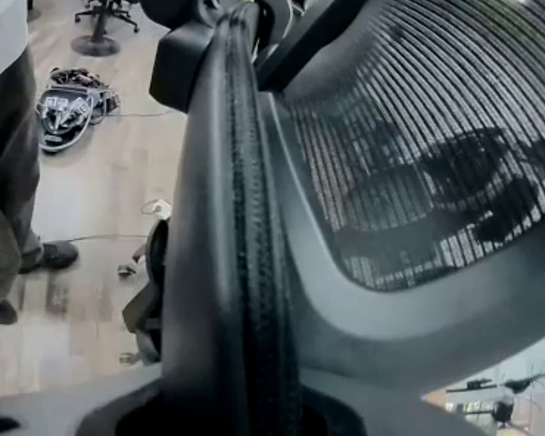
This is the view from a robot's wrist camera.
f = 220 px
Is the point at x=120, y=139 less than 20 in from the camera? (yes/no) no
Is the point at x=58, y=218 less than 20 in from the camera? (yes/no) no
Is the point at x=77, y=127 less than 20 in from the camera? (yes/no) no
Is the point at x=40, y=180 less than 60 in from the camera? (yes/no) yes
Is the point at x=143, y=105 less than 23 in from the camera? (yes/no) no
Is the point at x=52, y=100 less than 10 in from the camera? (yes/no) no
